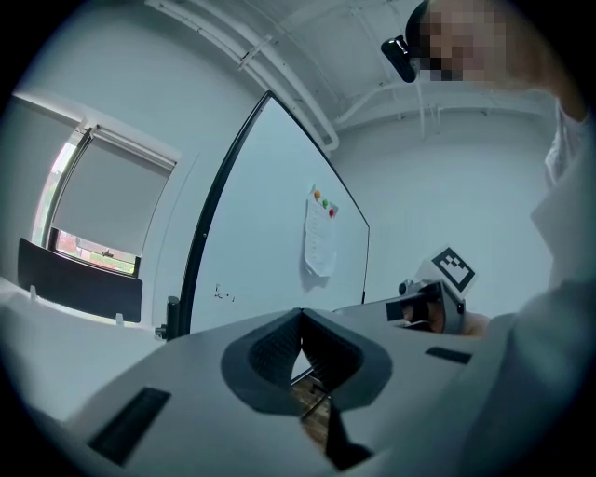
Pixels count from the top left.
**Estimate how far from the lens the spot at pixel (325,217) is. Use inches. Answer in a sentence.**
The spot at pixel (325,217) is at a depth of 20.8 inches.

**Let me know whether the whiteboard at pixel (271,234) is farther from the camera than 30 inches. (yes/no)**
No.

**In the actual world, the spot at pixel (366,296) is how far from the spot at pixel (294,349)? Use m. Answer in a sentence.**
Measured point to point, the spot at pixel (366,296) and the spot at pixel (294,349) are 1.287 metres apart.

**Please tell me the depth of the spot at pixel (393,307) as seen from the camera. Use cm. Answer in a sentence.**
Measured from the camera, the spot at pixel (393,307) is 12.3 centimetres away.

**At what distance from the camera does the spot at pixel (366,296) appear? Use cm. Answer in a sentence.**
The estimated depth of the spot at pixel (366,296) from the camera is 113.3 centimetres.

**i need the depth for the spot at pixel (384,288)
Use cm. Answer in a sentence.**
Seen from the camera, the spot at pixel (384,288) lies at a depth of 108.3 centimetres.

